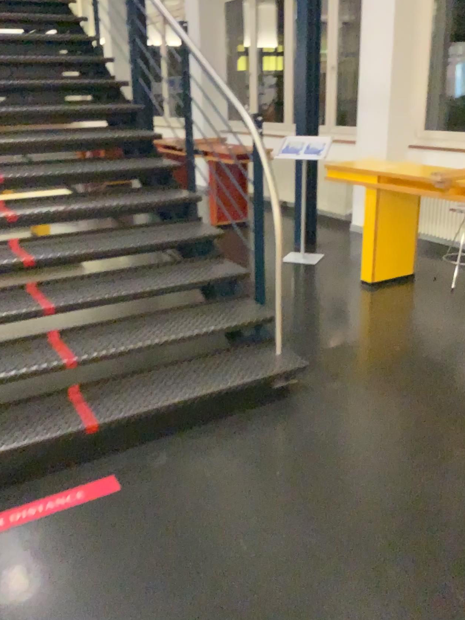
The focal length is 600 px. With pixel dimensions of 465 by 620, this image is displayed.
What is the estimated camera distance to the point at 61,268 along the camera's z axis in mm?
3205

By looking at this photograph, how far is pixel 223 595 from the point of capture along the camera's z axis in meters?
1.83

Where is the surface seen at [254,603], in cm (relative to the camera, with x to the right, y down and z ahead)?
(7, 87, 180)

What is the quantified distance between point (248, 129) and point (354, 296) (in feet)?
5.78

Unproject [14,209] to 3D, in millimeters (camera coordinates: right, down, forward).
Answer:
(-1247, -572, 3420)

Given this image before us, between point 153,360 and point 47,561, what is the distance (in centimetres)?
131

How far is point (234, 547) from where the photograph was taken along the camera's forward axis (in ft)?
6.61

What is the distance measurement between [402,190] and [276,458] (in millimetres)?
2409

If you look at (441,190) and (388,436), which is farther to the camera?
(441,190)

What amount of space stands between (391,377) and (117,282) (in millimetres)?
1543

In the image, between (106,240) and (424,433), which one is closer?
(424,433)

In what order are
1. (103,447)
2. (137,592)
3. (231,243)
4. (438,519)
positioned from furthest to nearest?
(231,243) > (103,447) > (438,519) > (137,592)

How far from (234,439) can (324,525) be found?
65 cm

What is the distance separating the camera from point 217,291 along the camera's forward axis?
11.9ft

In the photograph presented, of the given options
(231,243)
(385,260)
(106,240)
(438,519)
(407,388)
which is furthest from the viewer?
(385,260)

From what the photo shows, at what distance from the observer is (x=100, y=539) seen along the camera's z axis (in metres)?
2.08

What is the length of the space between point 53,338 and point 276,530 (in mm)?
1356

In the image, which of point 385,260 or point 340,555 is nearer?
point 340,555

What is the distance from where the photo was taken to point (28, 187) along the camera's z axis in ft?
11.8

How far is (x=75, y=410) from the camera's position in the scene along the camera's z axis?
2.55 metres

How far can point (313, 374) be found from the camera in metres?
3.21

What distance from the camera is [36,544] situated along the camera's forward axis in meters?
2.07

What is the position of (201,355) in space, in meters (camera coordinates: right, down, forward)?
(-0.17, 0.24, 3.21)
